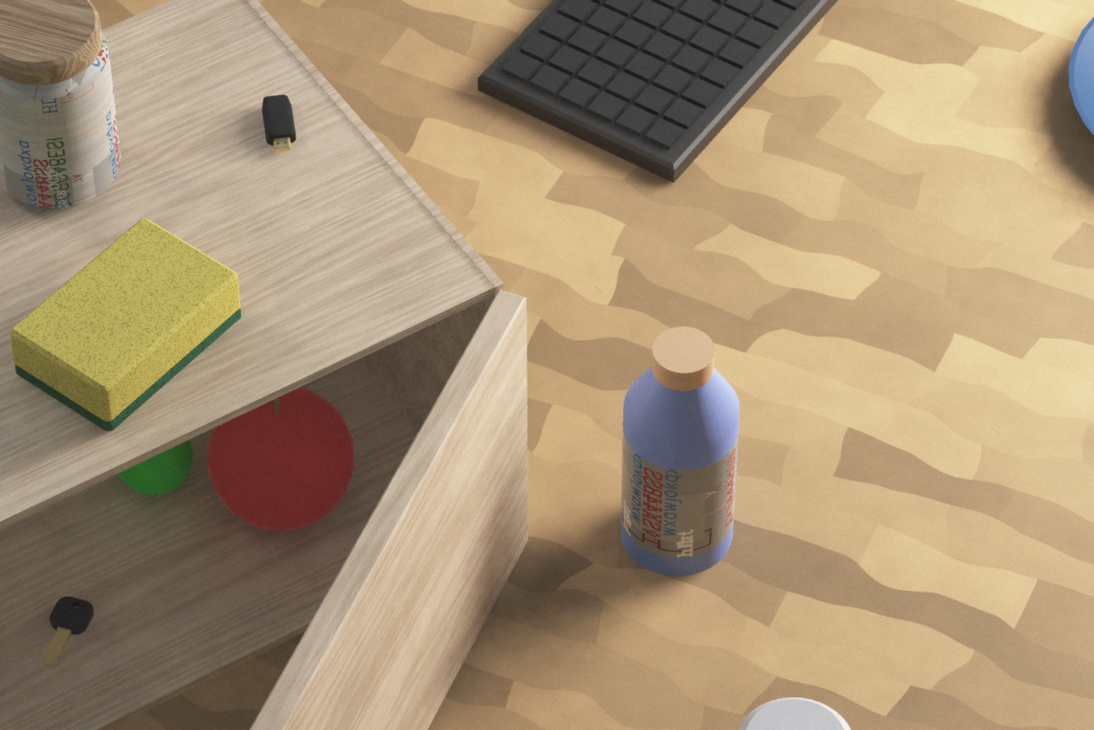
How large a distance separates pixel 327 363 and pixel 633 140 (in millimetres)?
388

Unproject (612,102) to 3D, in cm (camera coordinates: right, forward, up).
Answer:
(3.6, 218.2, 14.5)

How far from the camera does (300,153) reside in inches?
75.61

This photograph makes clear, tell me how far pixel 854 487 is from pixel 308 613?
28.8 cm

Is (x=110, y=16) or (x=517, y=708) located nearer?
(x=517, y=708)

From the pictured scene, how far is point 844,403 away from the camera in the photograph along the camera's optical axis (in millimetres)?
2058

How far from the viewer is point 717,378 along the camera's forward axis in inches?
75.38

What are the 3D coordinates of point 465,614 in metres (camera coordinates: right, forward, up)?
(-0.040, 1.920, -0.121)

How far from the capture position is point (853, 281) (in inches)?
83.30

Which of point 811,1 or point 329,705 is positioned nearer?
point 329,705

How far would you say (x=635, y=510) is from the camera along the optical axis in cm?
196.0

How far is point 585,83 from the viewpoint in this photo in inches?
86.30

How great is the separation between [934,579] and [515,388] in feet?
0.816

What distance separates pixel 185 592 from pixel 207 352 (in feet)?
0.595

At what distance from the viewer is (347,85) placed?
2216 millimetres

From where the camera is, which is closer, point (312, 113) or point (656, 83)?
point (312, 113)

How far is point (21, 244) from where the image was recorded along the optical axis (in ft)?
6.168
